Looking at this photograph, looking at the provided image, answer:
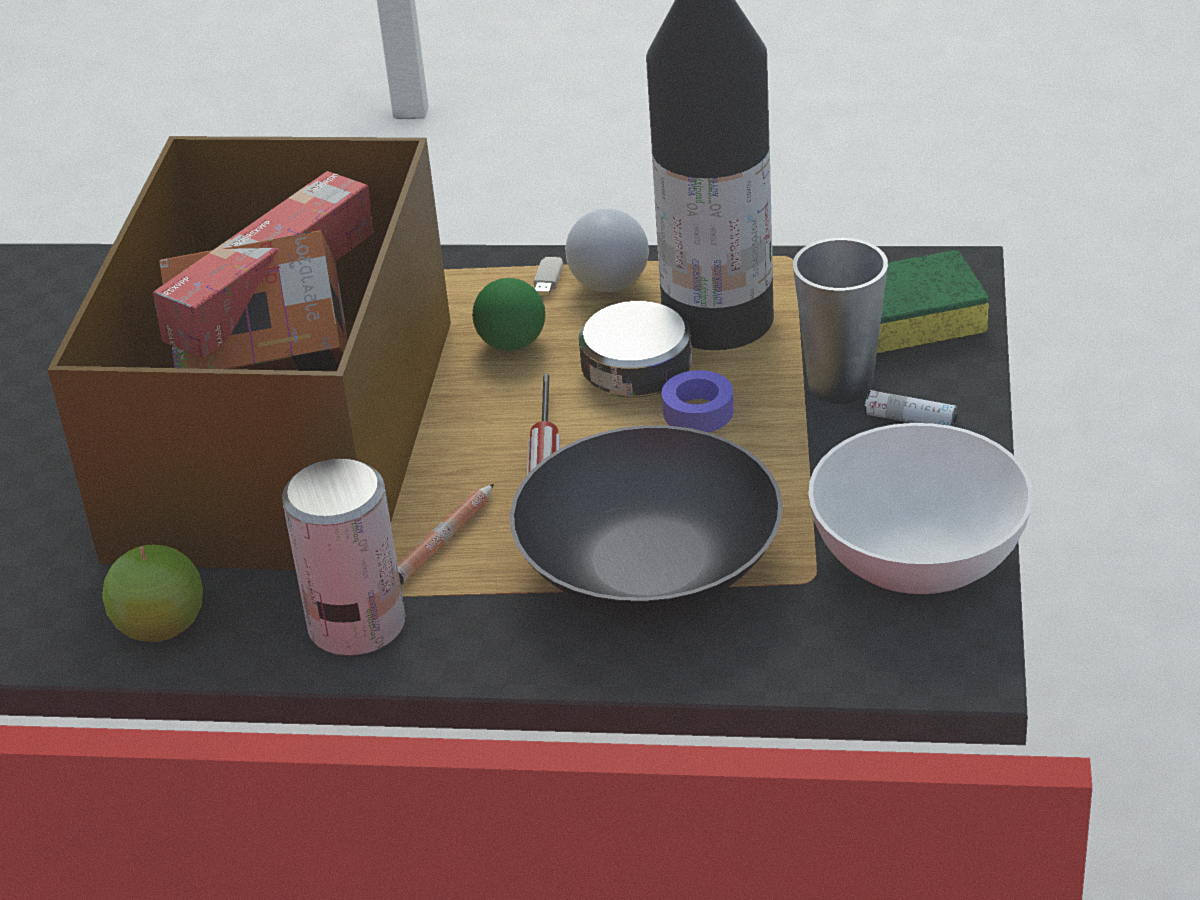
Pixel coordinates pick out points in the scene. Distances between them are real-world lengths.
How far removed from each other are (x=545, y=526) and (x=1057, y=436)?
118.0cm

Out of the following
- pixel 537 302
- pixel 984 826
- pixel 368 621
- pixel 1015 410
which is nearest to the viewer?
pixel 984 826

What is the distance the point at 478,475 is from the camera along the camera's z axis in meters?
1.680

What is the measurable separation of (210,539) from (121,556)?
0.074 metres

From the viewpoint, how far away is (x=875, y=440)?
63.02 inches

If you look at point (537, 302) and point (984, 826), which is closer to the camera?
point (984, 826)

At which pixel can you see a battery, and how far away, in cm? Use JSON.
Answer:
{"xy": [909, 409], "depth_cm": 168.4}

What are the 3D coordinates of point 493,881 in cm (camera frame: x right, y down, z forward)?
(-5.5, 22.3, 119.3)

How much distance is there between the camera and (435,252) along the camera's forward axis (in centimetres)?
177.1

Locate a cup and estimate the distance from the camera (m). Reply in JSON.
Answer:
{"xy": [840, 315], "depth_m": 1.661}

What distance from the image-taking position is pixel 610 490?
1632 millimetres

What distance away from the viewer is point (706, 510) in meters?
1.617

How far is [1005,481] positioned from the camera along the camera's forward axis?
1.574 meters

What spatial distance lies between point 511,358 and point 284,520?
282 millimetres

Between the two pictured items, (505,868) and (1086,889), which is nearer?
(505,868)

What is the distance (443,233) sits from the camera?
10.028 ft

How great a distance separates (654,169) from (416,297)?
0.201 meters

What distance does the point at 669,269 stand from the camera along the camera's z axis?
1.757 m

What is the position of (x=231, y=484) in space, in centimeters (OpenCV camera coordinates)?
(-25.0, 2.3, 156.9)
